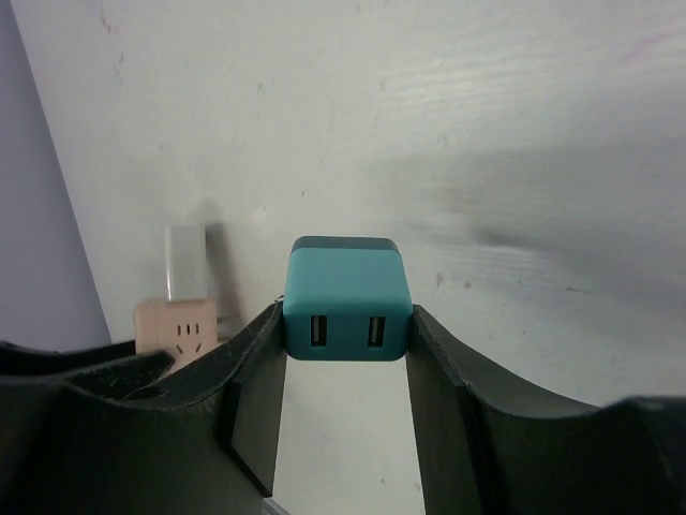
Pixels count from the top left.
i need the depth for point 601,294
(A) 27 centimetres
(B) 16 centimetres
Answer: B
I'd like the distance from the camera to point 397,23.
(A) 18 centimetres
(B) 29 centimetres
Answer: A
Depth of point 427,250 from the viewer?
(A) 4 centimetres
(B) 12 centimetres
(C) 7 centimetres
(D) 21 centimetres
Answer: D
